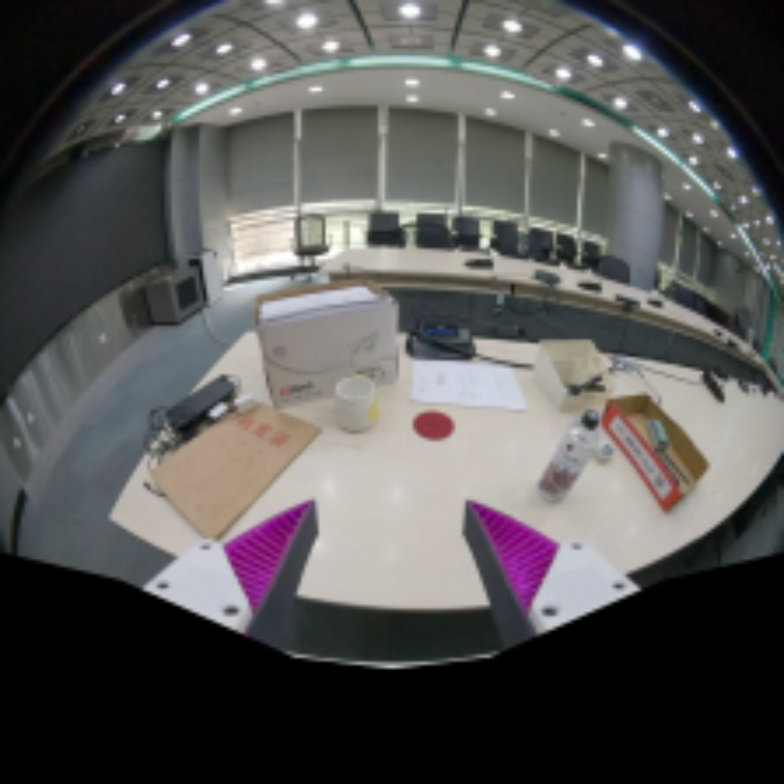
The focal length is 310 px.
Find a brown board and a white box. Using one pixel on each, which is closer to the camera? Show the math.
Brown board: pixel (232, 463), depth ≈ 54.8 cm
White box: pixel (327, 344), depth ≈ 65.7 cm
Compare the depths: 54.8 < 65.7
Closer to the camera: brown board
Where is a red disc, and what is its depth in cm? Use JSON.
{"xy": [435, 425], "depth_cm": 66.9}
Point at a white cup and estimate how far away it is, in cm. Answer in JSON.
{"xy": [355, 404], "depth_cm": 60.3}
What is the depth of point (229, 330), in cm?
292.4
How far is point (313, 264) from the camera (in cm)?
445.5
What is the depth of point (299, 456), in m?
0.583
